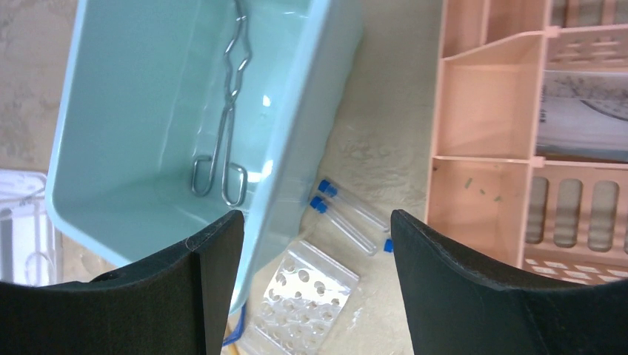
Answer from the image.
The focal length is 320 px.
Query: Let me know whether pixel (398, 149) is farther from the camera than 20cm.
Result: yes
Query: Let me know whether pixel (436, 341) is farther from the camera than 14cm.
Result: no
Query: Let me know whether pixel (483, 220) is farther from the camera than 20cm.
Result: yes
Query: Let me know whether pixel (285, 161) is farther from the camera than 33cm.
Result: no
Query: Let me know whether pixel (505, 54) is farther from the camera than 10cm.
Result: yes
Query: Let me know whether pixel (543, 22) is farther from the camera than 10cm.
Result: yes
